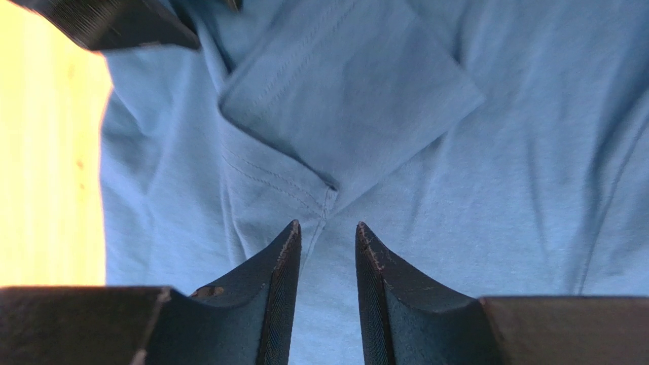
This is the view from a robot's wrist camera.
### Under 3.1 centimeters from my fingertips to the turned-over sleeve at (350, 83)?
No.

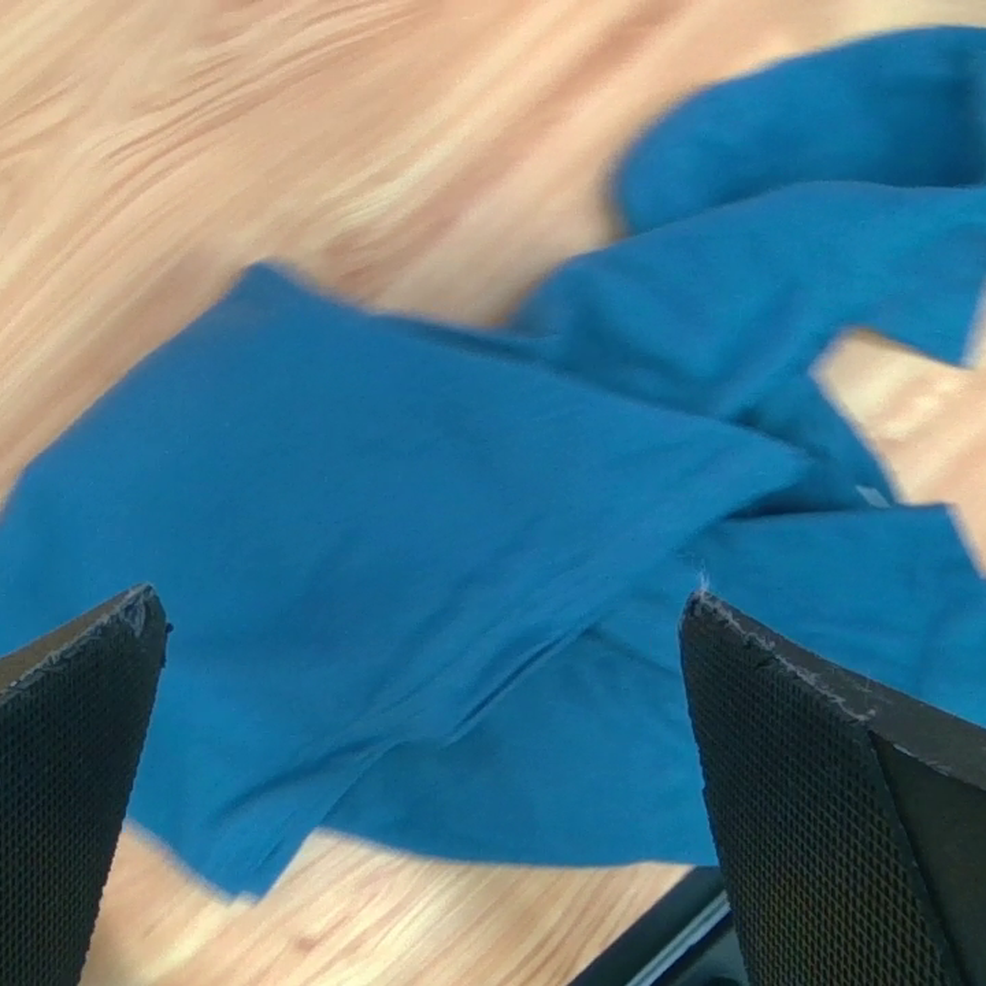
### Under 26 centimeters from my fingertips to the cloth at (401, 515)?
Yes.

